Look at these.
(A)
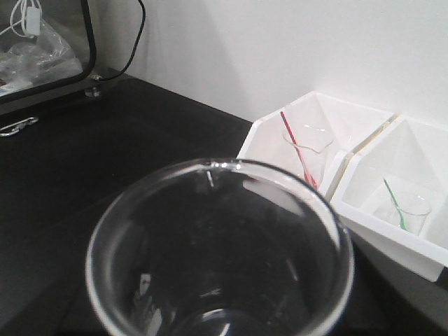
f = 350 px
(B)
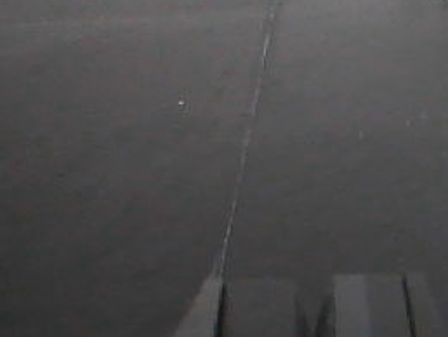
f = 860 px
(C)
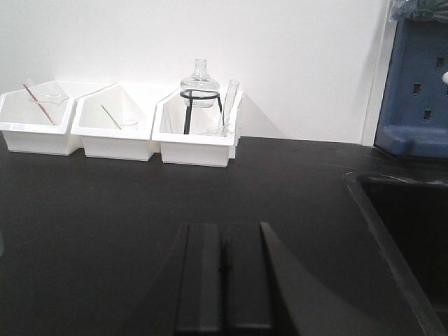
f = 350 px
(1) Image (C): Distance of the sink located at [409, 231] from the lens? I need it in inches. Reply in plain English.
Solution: Seen from the camera, the sink located at [409, 231] lies at a depth of 26.6 inches.
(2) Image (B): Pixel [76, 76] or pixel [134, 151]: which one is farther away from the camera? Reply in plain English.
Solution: Of the two, pixel [76, 76] and pixel [134, 151], the farther is pixel [76, 76].
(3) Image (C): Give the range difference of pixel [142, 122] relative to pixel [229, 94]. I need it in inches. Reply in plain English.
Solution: The extra depth of pixel [142, 122] over pixel [229, 94] is 9.2 inches.
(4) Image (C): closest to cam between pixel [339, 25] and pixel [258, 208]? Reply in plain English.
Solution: Between pixel [339, 25] and pixel [258, 208], the one that comes first in depth is pixel [258, 208].
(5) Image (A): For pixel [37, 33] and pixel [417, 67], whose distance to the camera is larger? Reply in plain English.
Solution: Between pixel [37, 33] and pixel [417, 67], the more distant from the lens is pixel [37, 33].
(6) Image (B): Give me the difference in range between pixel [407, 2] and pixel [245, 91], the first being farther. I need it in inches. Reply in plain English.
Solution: The extra depth of pixel [407, 2] over pixel [245, 91] is 4.1 inches.
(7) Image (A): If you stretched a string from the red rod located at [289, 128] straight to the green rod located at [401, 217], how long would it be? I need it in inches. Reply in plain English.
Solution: A string stretched from the red rod located at [289, 128] to the green rod located at [401, 217] would measure 8.1 inches.
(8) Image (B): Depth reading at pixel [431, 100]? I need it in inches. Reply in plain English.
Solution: Pixel [431, 100] has a depth from the camera of 20.8 inches.
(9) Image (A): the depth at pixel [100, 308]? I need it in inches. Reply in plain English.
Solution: The z-distance from the camera to pixel [100, 308] is 3.0 inches.
